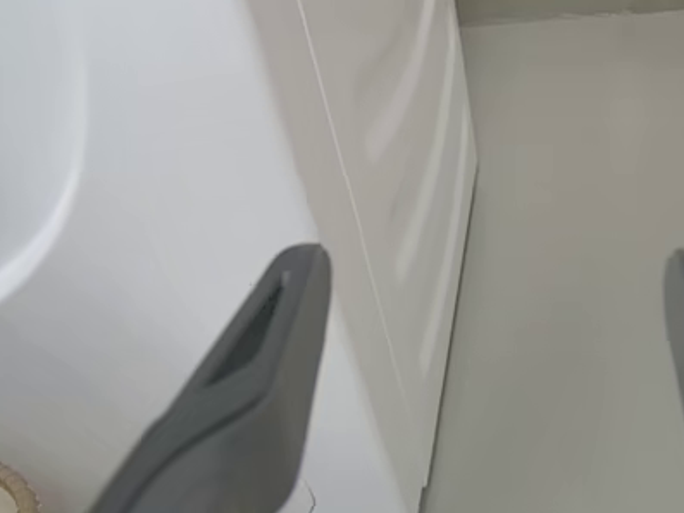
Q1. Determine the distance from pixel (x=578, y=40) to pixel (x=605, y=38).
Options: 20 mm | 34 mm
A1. 34 mm

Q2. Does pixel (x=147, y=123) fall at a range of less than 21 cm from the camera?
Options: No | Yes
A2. No

